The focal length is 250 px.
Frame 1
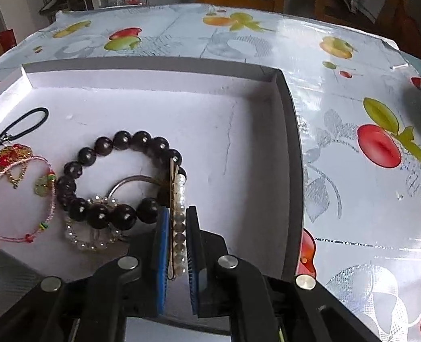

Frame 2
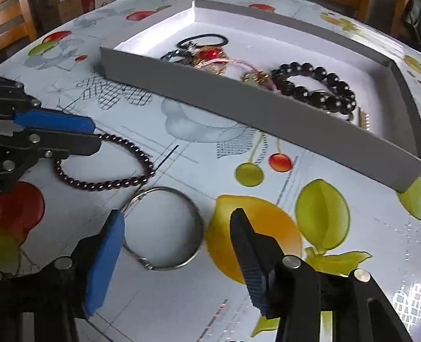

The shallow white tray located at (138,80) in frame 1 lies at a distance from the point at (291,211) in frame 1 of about 18.3 centimeters.
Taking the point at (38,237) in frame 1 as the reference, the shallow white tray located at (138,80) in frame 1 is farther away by 8.9 centimeters.
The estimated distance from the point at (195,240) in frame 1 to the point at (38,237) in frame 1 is 11.3 centimeters.
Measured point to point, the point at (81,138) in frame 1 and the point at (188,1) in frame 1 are 118.0 centimeters apart.
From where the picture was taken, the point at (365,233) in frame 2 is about 13.9 centimeters away.
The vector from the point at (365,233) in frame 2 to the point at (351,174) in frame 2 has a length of 4.7 centimeters.
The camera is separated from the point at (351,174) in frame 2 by 16.7 centimeters.
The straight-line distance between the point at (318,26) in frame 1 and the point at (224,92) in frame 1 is 31.1 centimeters.
